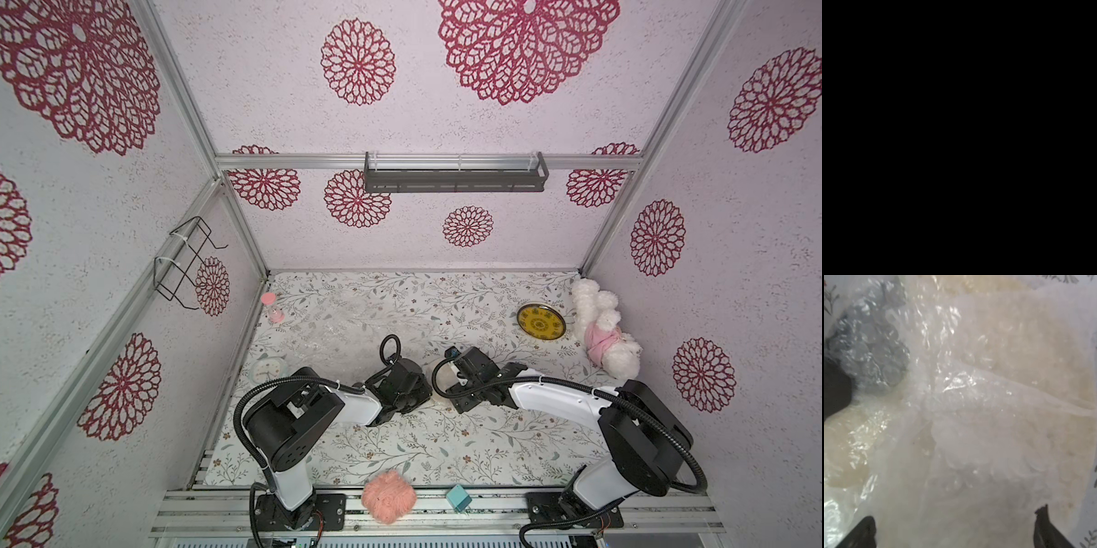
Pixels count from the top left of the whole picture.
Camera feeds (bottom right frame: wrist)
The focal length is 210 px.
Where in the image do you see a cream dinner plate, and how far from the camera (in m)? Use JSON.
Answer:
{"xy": [840, 451], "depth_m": 0.120}

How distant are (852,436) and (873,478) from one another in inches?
1.01

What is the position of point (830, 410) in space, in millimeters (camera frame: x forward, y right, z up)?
(100, -63, 1)

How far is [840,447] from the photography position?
12.0cm

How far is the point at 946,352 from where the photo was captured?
121mm

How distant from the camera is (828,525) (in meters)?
0.122

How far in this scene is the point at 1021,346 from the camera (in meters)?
0.125

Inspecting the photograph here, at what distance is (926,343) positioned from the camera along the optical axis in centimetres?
12.0

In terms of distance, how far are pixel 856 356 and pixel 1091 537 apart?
0.572 ft

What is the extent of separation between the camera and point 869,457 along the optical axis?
0.121m

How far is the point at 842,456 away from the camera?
12.0 cm

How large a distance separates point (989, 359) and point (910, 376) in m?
0.047

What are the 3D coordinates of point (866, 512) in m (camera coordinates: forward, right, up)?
(0.121, -0.055, -0.055)

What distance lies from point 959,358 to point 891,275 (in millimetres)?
61

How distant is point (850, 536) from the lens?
7.8cm
